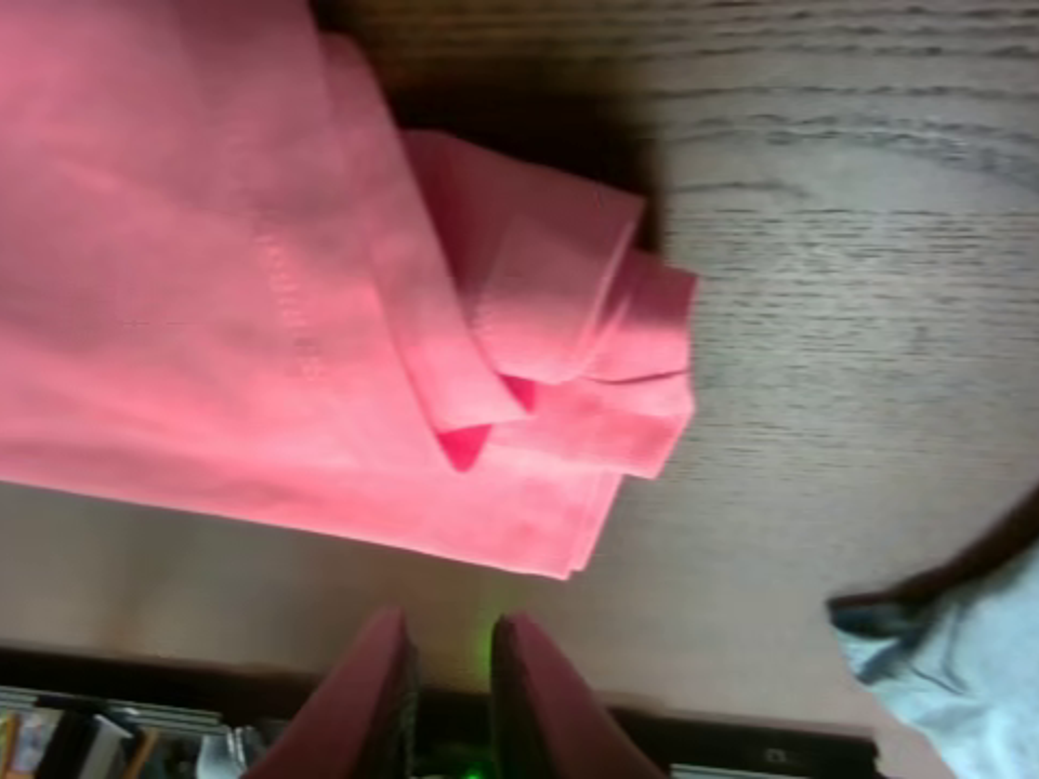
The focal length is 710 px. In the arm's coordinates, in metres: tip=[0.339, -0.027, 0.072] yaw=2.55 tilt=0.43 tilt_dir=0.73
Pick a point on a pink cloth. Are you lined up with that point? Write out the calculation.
Pink cloth: at (146, 288)
Where the gripper would land: (482, 380)
Error right in the image ≈ -0.066 m
Error up in the image ≈ 0.006 m
Image right, in the arm's axes = (cos(yaw), sin(yaw)) = (cos(2.55), sin(2.55)) = (-0.830, 0.558)
Image up, in the arm's axes = (-sin(yaw), cos(yaw)) = (-0.558, -0.830)
Move = error right × image right + error up × image up = -0.066 × (-0.830, 0.558) + 0.006 × (-0.558, -0.830) = (0.051, -0.042) m
Target = tip + move = (0.339, -0.027) + (0.051, -0.042) = (0.390, -0.069) m
Length of the move = √(0.051² + (-0.042)²) = 0.066 m
Lined up (within 0.02 m)? 0.066 ≥ 0.02, so no
